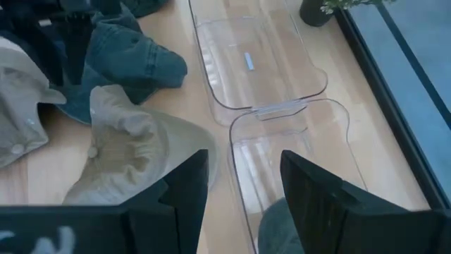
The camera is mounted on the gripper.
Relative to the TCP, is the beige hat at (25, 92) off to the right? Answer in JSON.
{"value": false}

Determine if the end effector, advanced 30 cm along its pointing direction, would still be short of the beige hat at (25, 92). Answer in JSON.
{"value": false}

